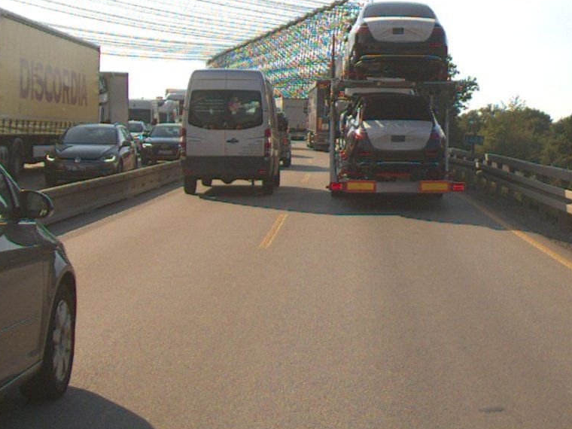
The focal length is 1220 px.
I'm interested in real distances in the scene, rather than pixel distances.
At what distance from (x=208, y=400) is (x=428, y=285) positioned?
5265 millimetres

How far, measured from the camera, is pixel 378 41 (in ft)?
70.2

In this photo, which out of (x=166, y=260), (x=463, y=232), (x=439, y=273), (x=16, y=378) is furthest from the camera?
(x=463, y=232)

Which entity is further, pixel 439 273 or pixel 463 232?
pixel 463 232

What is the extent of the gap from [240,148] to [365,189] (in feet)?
14.5

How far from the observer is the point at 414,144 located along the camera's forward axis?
2194 centimetres

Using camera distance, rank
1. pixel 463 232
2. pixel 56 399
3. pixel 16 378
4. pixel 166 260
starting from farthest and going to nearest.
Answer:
1. pixel 463 232
2. pixel 166 260
3. pixel 56 399
4. pixel 16 378

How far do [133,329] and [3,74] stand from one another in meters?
21.7

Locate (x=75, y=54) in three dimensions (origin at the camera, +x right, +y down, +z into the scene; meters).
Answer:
(-6.53, -4.76, 38.54)

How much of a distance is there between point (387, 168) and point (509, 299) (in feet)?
49.7

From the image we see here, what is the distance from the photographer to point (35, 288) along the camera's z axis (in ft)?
20.8

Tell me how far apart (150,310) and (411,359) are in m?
2.93

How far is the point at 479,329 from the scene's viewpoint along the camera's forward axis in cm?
924

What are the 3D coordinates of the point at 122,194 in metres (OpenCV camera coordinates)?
(-3.18, -0.39, 24.36)

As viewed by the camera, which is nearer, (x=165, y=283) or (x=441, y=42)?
(x=165, y=283)

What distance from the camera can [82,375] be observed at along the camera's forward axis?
7.71m

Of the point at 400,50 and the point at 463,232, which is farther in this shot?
the point at 400,50

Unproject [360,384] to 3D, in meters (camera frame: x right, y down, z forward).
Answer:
(0.46, 0.99, 7.51)

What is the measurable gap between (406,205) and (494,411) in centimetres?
1725

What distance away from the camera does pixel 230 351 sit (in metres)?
8.45

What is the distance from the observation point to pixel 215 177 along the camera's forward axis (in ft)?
84.7

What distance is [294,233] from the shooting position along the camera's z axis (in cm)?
1780

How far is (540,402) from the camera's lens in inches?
272
